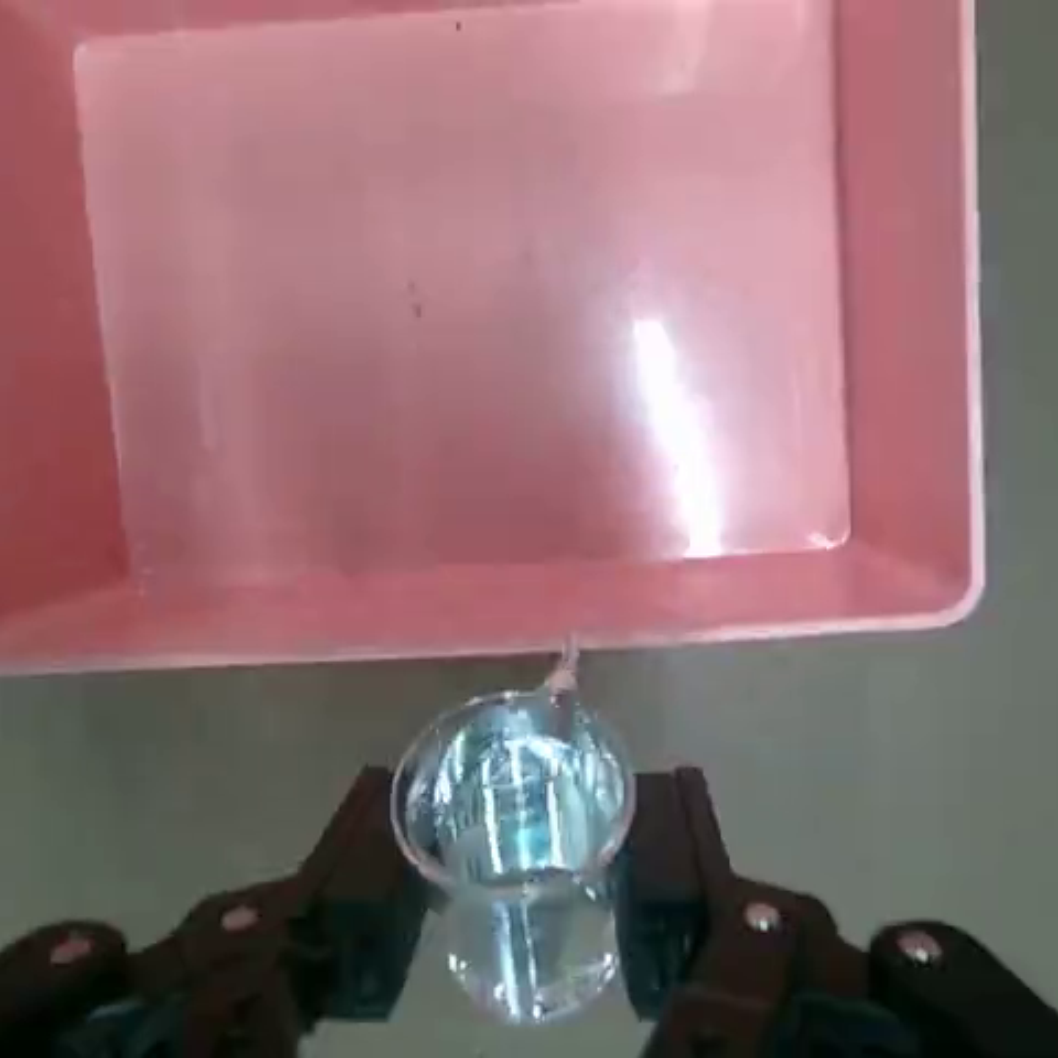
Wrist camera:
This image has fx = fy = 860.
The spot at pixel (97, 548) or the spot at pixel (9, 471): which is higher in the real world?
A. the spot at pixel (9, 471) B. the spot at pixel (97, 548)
A
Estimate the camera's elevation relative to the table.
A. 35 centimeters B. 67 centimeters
A
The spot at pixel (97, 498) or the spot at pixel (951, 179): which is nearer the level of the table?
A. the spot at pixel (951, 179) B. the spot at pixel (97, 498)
B
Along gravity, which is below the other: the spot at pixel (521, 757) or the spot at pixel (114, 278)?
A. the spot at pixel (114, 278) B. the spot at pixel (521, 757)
A
